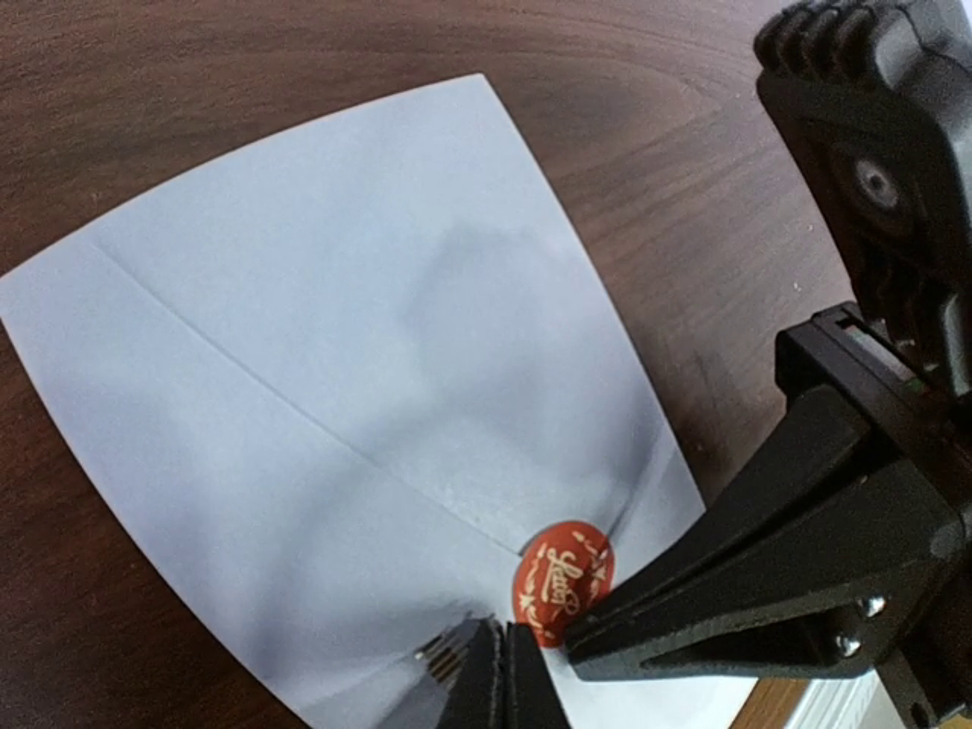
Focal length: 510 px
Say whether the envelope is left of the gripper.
yes
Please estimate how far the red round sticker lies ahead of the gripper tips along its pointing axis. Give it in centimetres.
2 centimetres
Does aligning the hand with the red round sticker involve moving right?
yes
